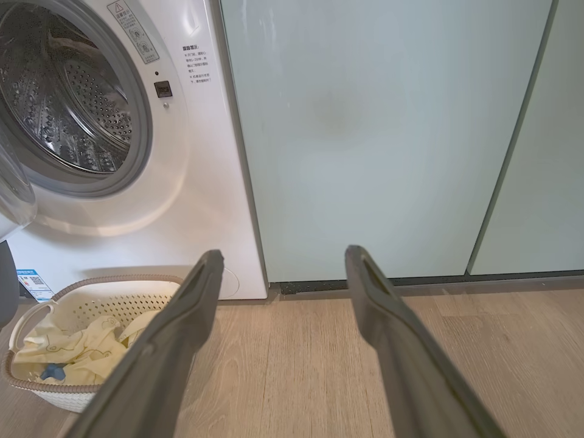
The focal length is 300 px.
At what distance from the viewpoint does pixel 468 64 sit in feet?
1.309

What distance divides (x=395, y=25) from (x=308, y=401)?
591 mm

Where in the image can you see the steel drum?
(61, 91)

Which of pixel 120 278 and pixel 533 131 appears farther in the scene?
pixel 120 278

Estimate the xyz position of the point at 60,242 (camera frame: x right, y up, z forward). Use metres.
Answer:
(-0.479, -0.049, 0.604)

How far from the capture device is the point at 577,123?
439 millimetres

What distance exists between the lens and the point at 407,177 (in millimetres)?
500

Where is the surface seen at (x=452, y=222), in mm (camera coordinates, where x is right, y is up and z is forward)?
(292, -7, 550)

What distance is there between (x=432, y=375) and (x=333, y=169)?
44.4 centimetres

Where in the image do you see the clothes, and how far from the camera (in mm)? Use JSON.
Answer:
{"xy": [80, 350], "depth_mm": 511}

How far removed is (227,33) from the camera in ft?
1.260

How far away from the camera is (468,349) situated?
0.579m

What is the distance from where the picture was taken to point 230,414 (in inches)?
20.16

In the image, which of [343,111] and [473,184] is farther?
[473,184]

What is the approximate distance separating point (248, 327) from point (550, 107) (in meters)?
0.659

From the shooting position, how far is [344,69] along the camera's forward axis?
16.04 inches

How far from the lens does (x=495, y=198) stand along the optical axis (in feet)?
1.699

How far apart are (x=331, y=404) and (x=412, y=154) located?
1.442 ft

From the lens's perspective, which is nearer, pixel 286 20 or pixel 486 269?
pixel 286 20
